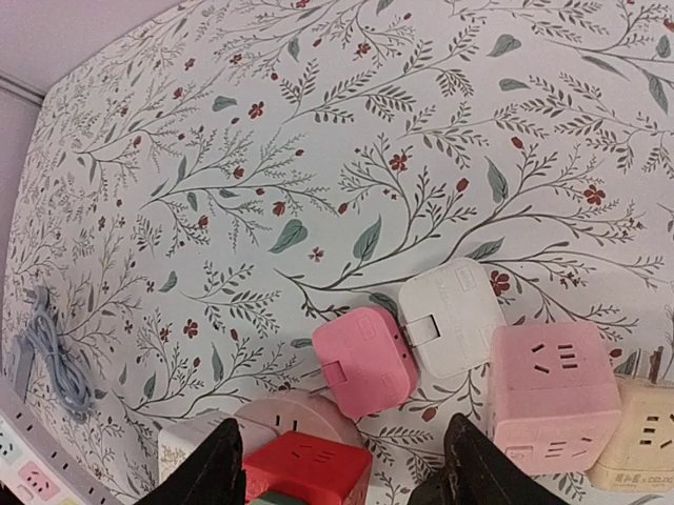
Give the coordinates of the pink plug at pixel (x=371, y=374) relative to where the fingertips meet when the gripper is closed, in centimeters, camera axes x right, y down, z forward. [1.8, 2.2, 11.5]
